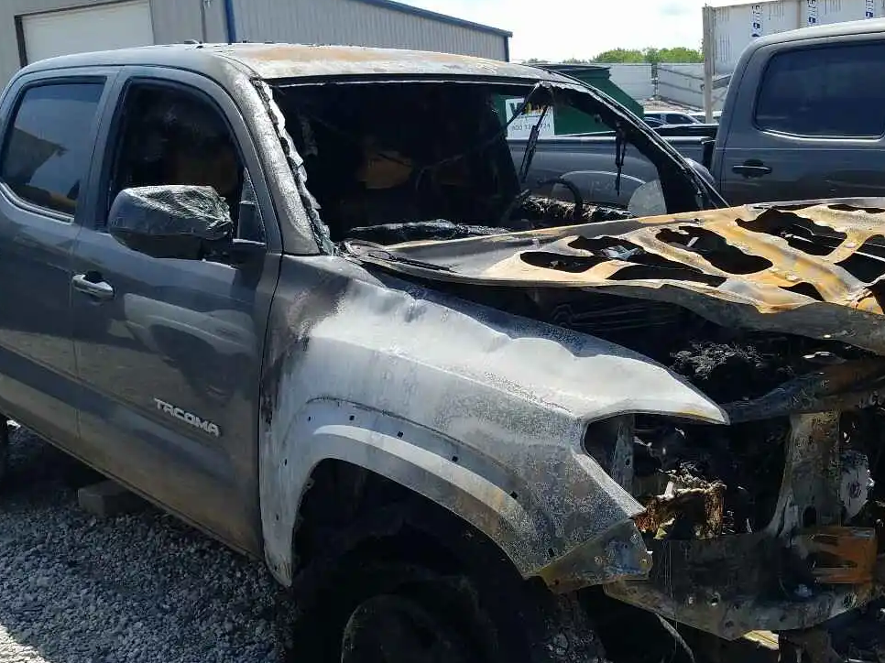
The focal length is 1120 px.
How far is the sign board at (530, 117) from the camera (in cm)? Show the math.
Edges: (506, 116), (554, 116)
Physical span ≈ 18.3 cm
Span in pixels = 554 - 506 = 48 px
Distance = focal length · physical span / span in pixels = 1120 · 18.3 / 48 = 427.0 cm
